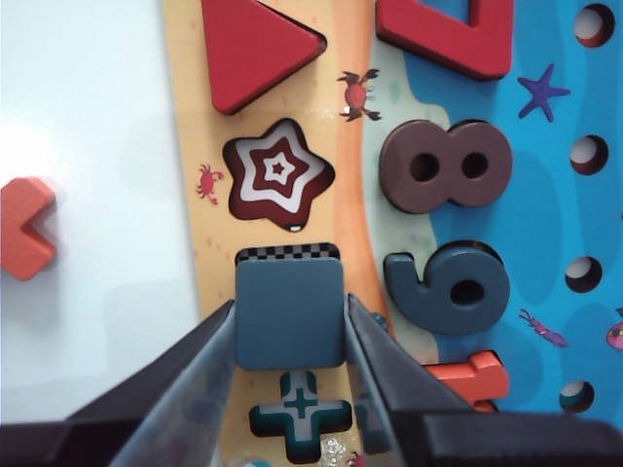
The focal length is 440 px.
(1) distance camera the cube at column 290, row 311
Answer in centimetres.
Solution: 13 cm
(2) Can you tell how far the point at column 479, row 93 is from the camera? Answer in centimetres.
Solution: 13 cm
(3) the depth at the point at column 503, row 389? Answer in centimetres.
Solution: 15 cm
